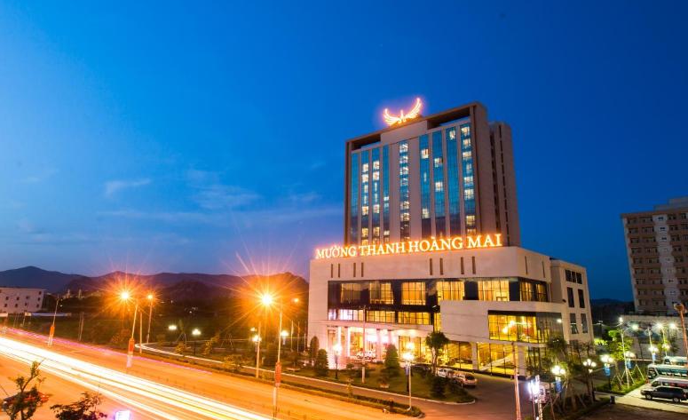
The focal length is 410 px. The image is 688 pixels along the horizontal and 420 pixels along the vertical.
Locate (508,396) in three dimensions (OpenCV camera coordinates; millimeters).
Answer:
(20031, 22890, 48191)

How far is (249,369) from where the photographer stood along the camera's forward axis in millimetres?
65822

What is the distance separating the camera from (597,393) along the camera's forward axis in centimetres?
4901

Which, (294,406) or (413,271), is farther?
(413,271)

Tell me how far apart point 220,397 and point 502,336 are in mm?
42459

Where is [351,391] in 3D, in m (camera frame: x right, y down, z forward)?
(0.96, 20.40, 45.30)

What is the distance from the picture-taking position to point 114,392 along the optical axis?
48268 millimetres

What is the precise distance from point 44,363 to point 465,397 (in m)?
63.5

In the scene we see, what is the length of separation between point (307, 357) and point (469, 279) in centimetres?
3243

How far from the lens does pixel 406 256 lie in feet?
260

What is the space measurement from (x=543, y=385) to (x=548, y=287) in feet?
137

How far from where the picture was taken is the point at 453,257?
73017 mm

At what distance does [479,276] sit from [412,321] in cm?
1583

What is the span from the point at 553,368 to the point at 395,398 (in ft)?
57.5

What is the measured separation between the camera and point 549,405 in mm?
39287

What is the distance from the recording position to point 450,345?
67.3 metres

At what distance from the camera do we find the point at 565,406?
39949mm

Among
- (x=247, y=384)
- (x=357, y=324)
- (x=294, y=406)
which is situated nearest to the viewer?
(x=294, y=406)

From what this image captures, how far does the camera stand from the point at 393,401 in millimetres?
43507

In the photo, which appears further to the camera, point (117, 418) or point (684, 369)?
point (684, 369)

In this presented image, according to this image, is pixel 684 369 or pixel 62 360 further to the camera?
pixel 62 360

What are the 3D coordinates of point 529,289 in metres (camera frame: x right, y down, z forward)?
(32.52, 14.37, 69.05)

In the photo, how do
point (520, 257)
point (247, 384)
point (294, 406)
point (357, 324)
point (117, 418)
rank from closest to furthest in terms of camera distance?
point (117, 418) → point (294, 406) → point (247, 384) → point (520, 257) → point (357, 324)
